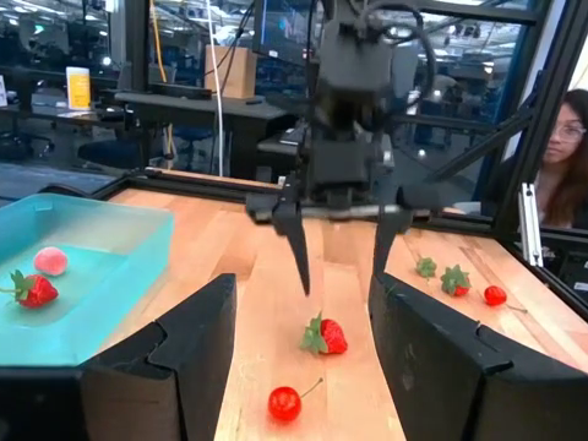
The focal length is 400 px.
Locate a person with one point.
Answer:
(572, 147)

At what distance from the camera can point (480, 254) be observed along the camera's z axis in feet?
2.315

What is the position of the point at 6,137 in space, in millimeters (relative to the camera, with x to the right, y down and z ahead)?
(-2675, -771, 3514)

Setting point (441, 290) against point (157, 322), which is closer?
point (157, 322)

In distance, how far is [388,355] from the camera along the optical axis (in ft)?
0.305

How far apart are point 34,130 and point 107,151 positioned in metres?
1.340

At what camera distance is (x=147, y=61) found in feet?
3.884

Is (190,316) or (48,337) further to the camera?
(48,337)

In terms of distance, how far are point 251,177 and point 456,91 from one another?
114.36 inches

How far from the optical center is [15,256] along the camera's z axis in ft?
1.507

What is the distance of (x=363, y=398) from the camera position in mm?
333

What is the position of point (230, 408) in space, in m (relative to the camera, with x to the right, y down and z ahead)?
(-0.049, 0.145, 0.300)

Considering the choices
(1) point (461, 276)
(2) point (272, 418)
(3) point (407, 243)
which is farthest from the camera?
(3) point (407, 243)

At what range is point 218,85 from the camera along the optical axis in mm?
1218

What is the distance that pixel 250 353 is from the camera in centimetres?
36.4

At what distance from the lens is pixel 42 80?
2.498 meters

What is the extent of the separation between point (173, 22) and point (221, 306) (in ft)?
12.564

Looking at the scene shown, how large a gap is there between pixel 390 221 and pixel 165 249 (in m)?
0.274
